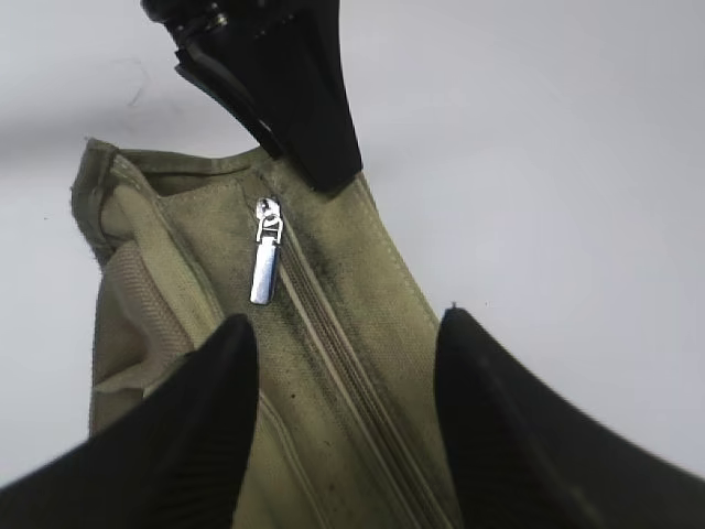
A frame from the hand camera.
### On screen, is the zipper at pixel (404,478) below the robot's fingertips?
yes

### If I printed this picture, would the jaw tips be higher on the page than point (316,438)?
yes

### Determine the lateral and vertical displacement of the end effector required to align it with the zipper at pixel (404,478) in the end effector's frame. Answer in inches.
right: 0.7 in; down: 2.6 in

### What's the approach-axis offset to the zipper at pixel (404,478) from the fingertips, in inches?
1.1 in

